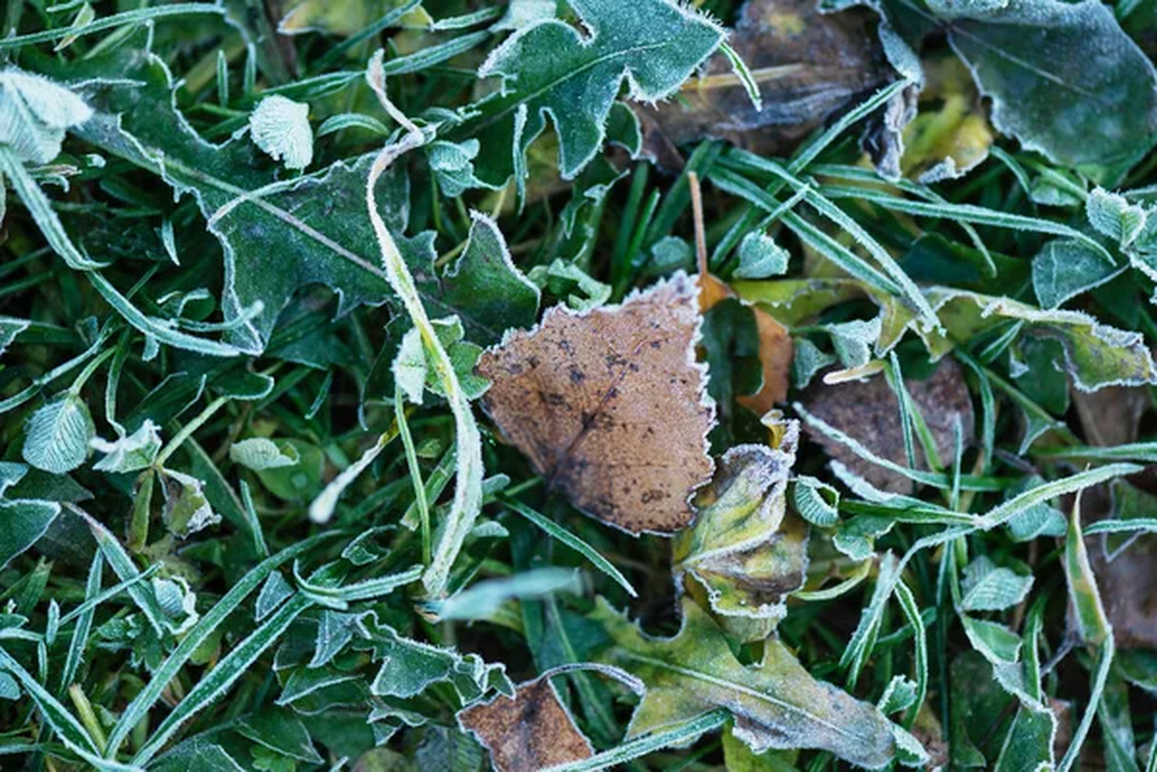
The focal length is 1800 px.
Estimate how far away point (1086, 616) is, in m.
0.338
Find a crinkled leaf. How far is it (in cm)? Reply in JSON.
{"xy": [745, 535], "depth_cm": 31.8}
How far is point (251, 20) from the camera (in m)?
0.342
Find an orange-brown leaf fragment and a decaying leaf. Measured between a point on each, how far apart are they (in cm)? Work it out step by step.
Orange-brown leaf fragment: pixel (612, 406), depth ≈ 32.0 cm
Decaying leaf: pixel (745, 689), depth ≈ 32.5 cm
Offset in the image plane ≈ 5.7 cm
Depth offset = 32.5 - 32.0 = 0.5 cm
Distance = sqrt(offset in the image plane^2 + depth offset^2) = sqrt(5.7^2 + 0.5^2) = 5.7 cm
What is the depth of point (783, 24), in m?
0.347
